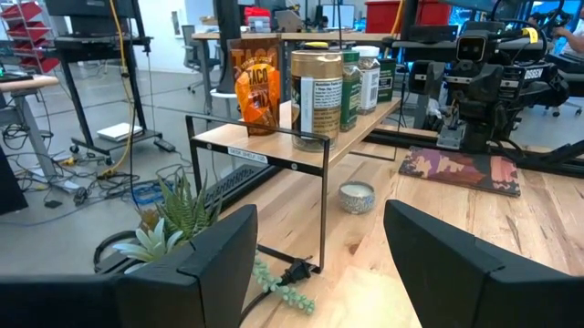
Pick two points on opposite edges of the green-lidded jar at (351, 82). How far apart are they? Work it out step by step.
Actual size ≈ 10.5 cm
Opposite edges: (349, 130), (353, 50)
Size in pixels = sqrt((353 - 349)^2 + (130 - 50)^2) = 80 px
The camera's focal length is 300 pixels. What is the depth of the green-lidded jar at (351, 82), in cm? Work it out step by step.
Depth = focal length * actual size / size in pixels = 300 * 10.5 / 80 = 39.4 cm
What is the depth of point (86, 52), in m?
2.27
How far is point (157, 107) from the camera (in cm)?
397.4
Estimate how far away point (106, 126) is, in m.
3.02
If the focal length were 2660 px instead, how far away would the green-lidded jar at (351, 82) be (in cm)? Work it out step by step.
Depth = focal length * actual size / size in pixels = 2660 * 10.5 / 80 = 349.1 cm
